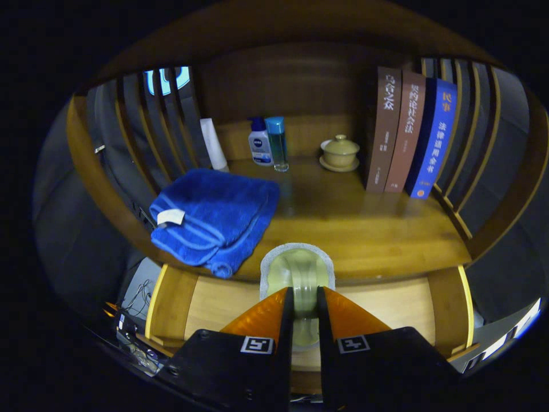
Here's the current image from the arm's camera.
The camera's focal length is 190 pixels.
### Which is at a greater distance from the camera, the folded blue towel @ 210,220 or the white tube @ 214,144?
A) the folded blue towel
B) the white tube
B

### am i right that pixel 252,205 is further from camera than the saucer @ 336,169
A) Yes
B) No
B

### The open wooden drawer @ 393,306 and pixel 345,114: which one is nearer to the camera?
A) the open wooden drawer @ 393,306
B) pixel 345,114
A

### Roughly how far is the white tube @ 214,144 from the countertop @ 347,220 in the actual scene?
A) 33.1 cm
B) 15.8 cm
A

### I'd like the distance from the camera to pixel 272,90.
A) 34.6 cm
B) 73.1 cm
A

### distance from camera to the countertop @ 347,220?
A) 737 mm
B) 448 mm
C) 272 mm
C

